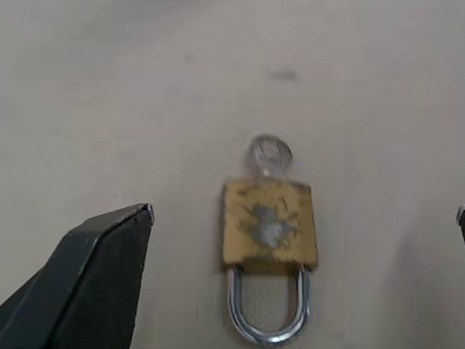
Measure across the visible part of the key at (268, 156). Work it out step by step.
Physical span: about 1.4 cm
Edge pixels: (246, 156), (292, 156)
Apparent span = 292 - 246 = 46 px
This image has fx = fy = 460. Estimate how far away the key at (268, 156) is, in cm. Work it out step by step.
Distance = focal length * physical span / apparent span = 460 * 1.4 / 46 = 14.0 cm
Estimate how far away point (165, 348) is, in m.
0.105
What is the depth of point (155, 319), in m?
0.108
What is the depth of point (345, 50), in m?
0.170
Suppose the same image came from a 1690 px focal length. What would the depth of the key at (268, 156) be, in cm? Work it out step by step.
Distance = focal length * physical span / apparent span = 1690 * 1.4 / 46 = 51.4 cm
